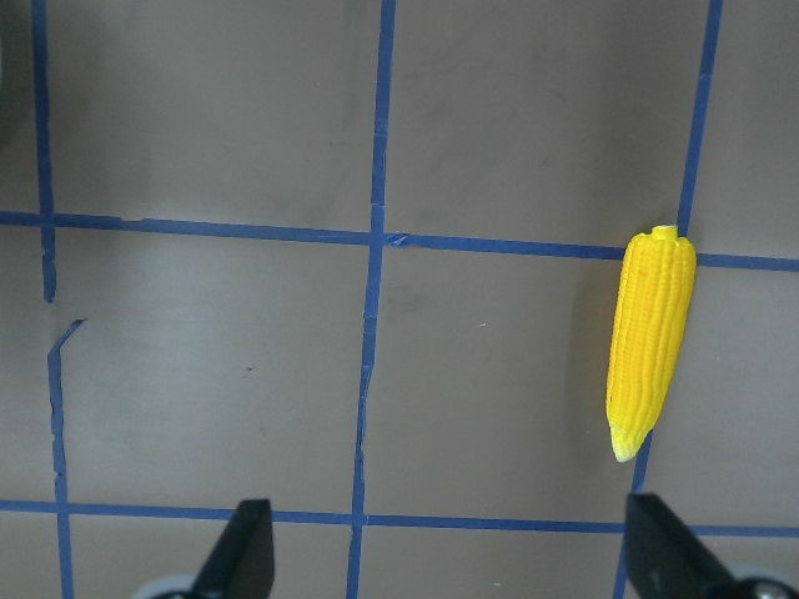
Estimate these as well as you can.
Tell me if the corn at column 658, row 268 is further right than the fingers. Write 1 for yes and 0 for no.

1

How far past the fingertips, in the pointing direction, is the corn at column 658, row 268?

about 10.2 in

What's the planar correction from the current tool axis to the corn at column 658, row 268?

6.6 in to the right, 2.1 in up

